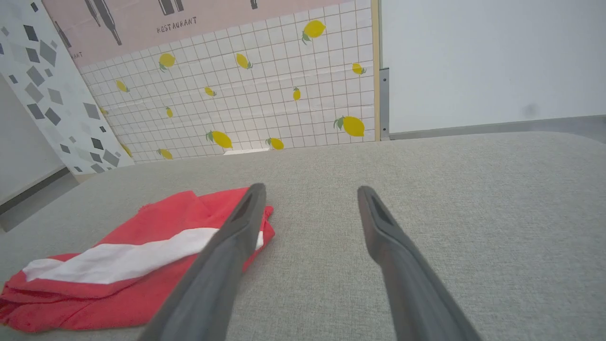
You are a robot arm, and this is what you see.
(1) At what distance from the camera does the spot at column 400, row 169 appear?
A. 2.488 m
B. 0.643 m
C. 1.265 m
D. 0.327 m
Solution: D. 0.327 m
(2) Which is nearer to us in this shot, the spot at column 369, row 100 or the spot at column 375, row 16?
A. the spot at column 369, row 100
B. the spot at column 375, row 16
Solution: B. the spot at column 375, row 16
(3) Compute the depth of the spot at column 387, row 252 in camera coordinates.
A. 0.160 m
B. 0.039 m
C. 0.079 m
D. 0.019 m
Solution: C. 0.079 m
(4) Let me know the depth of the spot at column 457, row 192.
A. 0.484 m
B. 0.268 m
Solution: B. 0.268 m
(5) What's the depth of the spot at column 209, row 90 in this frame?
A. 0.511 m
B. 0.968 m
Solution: B. 0.968 m
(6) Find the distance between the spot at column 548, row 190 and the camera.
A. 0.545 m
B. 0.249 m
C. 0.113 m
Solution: B. 0.249 m
